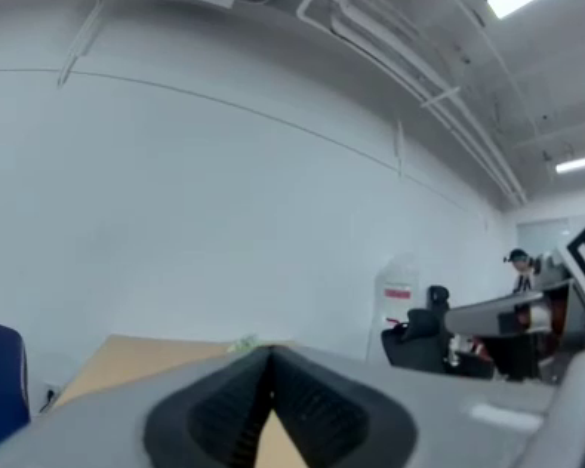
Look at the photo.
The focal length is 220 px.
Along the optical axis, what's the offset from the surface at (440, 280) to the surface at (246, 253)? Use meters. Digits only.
-1.00
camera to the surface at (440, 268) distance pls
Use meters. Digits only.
2.25
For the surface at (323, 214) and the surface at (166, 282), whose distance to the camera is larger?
surface at (323, 214)
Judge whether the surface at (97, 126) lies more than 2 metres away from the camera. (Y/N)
N.
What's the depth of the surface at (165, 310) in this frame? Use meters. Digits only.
0.99
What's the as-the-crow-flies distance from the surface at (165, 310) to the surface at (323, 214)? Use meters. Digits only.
1.14
